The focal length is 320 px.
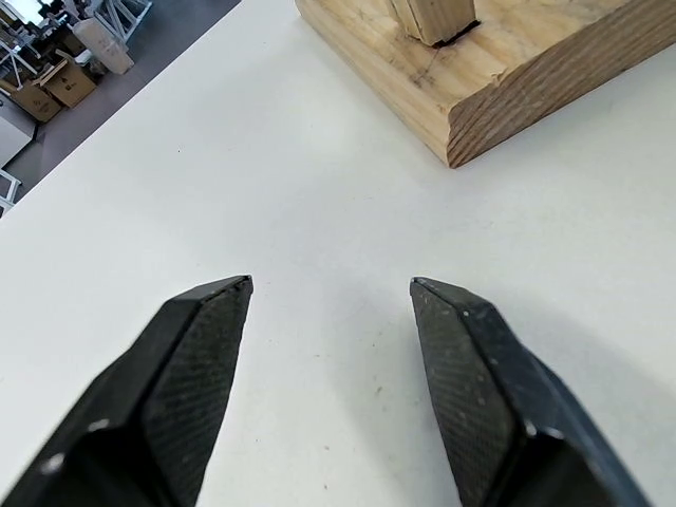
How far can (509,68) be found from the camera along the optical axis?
4.27 inches

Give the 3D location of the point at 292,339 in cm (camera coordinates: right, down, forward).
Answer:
(-1.8, 2.7, 12.6)

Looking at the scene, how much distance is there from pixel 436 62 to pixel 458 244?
7.2cm

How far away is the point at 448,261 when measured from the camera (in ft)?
0.382

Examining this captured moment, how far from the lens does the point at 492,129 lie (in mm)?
124

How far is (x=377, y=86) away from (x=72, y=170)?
12.81 inches

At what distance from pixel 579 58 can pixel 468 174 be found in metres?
0.051

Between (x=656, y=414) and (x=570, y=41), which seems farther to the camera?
(x=570, y=41)

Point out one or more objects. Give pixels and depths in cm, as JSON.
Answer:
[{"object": "board", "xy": [496, 74], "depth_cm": 10.9}]

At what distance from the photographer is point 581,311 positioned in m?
0.095

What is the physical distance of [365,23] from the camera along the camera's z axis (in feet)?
0.547

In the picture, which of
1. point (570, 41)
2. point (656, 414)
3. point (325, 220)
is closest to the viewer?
point (656, 414)

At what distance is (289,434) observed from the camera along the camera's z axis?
0.110 m

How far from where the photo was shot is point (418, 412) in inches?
3.86

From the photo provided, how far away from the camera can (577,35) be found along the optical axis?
0.105 metres

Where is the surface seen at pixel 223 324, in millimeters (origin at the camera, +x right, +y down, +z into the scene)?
(-29, 13, 80)

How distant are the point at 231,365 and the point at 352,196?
96mm

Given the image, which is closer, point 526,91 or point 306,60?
point 526,91
